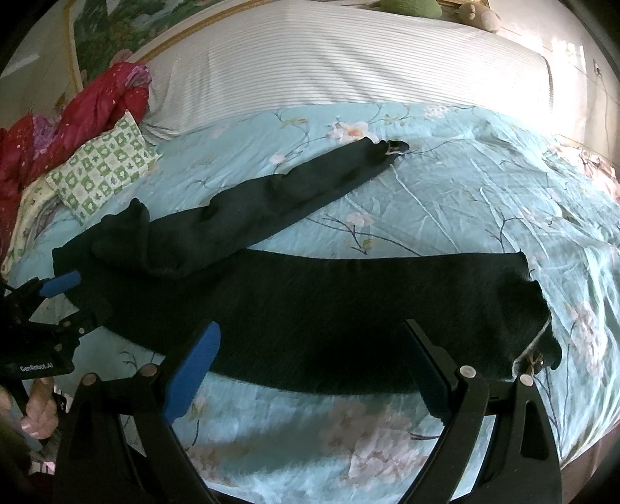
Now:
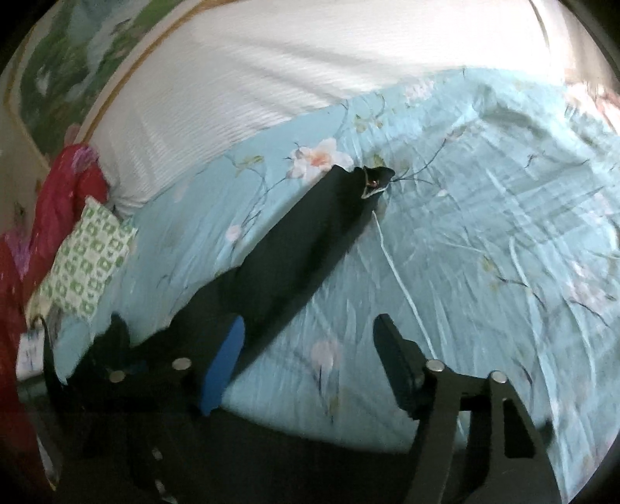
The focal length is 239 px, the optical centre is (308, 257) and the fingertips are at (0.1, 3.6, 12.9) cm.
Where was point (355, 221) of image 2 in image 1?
[378, 165]
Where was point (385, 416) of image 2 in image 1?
[407, 246]
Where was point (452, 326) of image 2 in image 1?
[443, 211]
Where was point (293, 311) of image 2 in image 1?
[330, 200]
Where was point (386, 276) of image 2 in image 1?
[400, 189]
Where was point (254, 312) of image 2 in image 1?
[299, 195]
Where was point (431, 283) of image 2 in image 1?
[429, 194]
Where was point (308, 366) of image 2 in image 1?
[344, 224]
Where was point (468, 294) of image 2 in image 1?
[453, 200]
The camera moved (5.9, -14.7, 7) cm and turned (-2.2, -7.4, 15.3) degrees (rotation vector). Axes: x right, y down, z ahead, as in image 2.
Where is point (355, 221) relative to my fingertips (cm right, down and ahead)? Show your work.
In image 1: (378, 165)
Lens distortion: too large to triangulate
Depth by eye ≈ 23.9 cm
Right of the camera = (x − centre x) × depth ÷ focal length = (355 − 308) × 23.9 ÷ 239 = 4.7 cm
Down from the camera = (y − centre y) × depth ÷ focal length = (221 − 257) × 23.9 ÷ 239 = -3.6 cm
From the fingertips = (right, down, depth) − fingertips = (4.7, -3.6, 23.9) − (0.1, 3.6, 12.9) = (4.6, -7.2, 11.0) cm
Between the fingers? no
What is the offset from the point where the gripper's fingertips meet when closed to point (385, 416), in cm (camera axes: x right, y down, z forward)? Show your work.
In image 1: (407, 246)
Lens distortion: too large to triangulate
Depth by eye ≈ 12.3 cm
Right of the camera ≈ 4.9 cm
Down from the camera ≈ 10.2 cm
From the fingertips = (right, down, depth) − fingertips = (4.9, 10.2, 12.3) − (0.1, 3.6, 12.9) = (4.8, 6.6, -0.6) cm
Between the fingers? no
